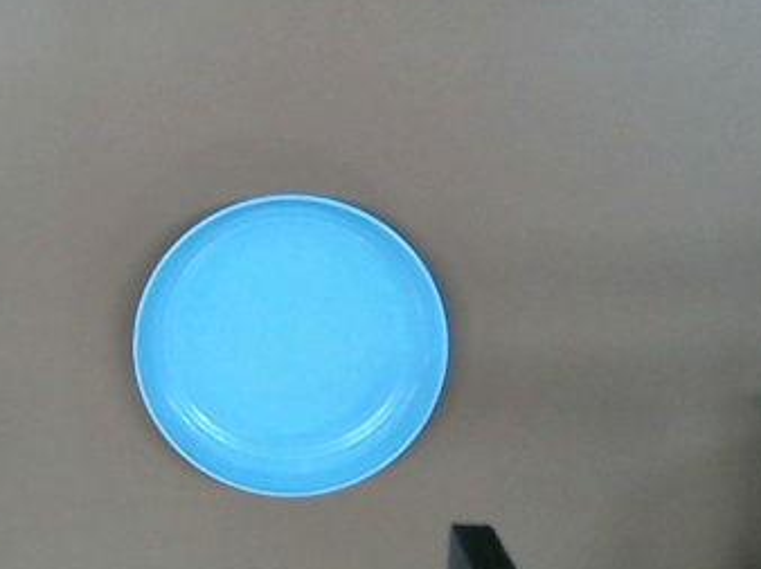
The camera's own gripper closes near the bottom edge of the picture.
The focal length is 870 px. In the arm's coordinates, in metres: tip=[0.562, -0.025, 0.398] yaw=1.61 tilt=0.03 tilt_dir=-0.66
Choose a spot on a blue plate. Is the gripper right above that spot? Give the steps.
Blue plate: at (289, 338)
Going straight down, the gripper lands at: (248, 234)
Gap right in the picture ≈ 0.025 m
Gap up in the picture ≈ -0.069 m
Picture right, in the arm's axes = (cos(yaw), sin(yaw)) = (cos(1.61), sin(1.61)) = (-0.039, 0.999)
Picture up, in the arm's axes = (-sin(yaw), cos(yaw)) = (-0.999, -0.039)
Move = gap right * picture right + gap up * picture up = 0.025 * (-0.039, 0.999) + (-0.069) * (-0.999, -0.039) = (0.068, 0.028) m
New position = tip + move = (0.562, -0.025) + (0.068, 0.028) = (0.630, 0.003) m
Length of the move = sqrt(0.068^2 + 0.028^2) = 0.074 m
Lined up (within 0.02 m)? 0.074 >= 0.02, so no
